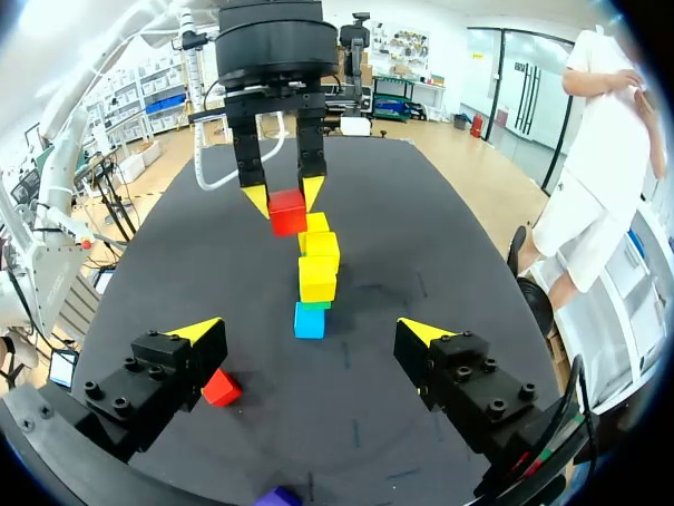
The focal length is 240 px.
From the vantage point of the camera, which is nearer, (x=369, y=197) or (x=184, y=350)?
(x=184, y=350)

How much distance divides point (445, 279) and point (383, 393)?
18.2 centimetres

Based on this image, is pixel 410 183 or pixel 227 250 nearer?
pixel 227 250

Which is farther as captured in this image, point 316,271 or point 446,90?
point 446,90

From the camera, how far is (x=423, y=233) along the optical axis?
376 millimetres

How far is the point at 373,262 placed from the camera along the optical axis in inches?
12.92

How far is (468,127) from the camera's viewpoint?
3702mm

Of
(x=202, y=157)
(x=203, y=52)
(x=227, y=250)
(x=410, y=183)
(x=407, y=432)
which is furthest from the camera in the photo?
(x=203, y=52)

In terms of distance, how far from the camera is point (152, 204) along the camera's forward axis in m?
1.626

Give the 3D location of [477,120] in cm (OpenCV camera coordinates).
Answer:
(264.7, -235.1, 326.3)

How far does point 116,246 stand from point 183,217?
1.561m

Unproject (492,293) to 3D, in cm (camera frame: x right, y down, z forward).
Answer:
(23.4, 6.4, 29.4)

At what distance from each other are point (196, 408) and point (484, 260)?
0.446 meters

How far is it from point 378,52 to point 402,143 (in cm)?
386.3

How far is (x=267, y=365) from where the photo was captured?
0.723 ft

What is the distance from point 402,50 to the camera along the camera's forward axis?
9.560 feet

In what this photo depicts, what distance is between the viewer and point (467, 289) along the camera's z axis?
0.982 feet

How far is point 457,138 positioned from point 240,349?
4056 mm

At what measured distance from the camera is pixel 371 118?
323.8 centimetres

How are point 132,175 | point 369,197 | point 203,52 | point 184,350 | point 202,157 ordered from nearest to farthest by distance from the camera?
point 184,350 → point 369,197 → point 202,157 → point 132,175 → point 203,52

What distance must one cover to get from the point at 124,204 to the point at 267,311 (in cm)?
248.6

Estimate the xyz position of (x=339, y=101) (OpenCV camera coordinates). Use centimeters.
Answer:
(0.4, -11.8, 15.7)

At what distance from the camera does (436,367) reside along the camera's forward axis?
69 millimetres
